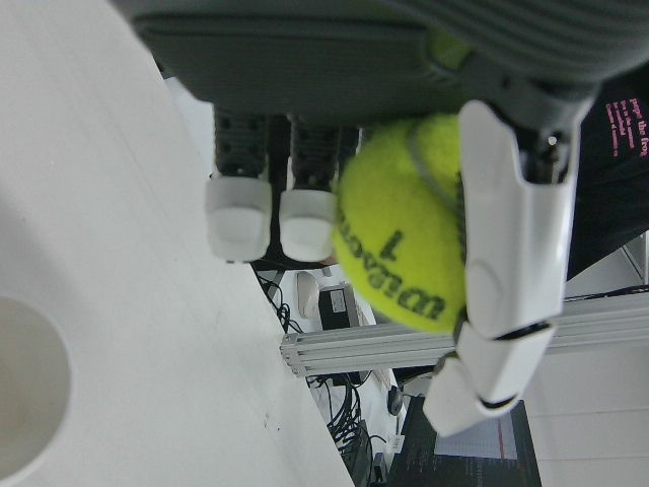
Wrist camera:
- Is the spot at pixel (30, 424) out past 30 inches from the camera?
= nope
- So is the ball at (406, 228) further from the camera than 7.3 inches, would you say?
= nope
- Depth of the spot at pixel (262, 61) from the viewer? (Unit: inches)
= 3.3
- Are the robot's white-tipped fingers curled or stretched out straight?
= Curled
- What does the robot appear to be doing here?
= It is holding a tennis ball in its hand over a white surface.
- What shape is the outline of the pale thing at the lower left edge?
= Rounded, like part of a circle
